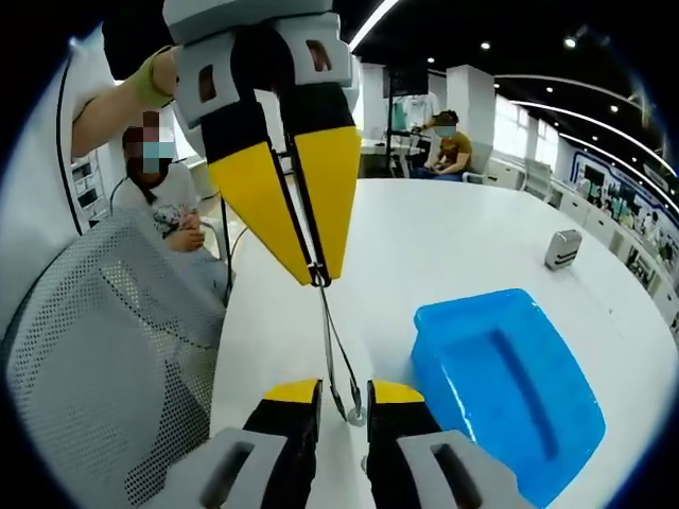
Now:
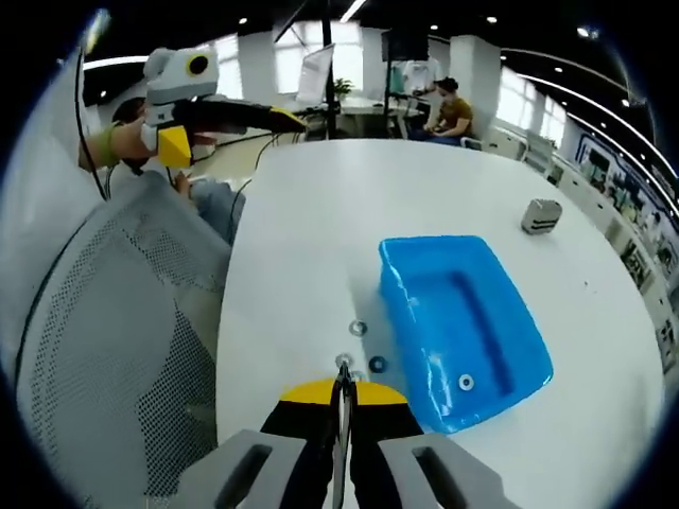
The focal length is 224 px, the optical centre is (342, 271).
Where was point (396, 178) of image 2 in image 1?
[411, 221]
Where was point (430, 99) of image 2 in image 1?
[431, 135]
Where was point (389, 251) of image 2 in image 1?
[425, 320]
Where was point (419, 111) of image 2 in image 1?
[420, 149]
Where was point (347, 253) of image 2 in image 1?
[367, 317]
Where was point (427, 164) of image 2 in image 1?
[439, 204]
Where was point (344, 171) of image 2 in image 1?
[354, 214]
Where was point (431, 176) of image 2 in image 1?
[446, 217]
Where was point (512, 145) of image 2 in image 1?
[512, 176]
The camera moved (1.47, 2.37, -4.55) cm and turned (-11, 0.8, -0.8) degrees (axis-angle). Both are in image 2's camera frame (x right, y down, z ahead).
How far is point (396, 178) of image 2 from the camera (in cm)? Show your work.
Same point in image 1: (411, 221)
Lens distortion: too large to triangulate
Depth ≈ 41.4 cm
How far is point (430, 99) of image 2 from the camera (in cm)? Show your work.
Same point in image 1: (431, 135)
Lens distortion: too large to triangulate
Depth ≈ 158.7 cm
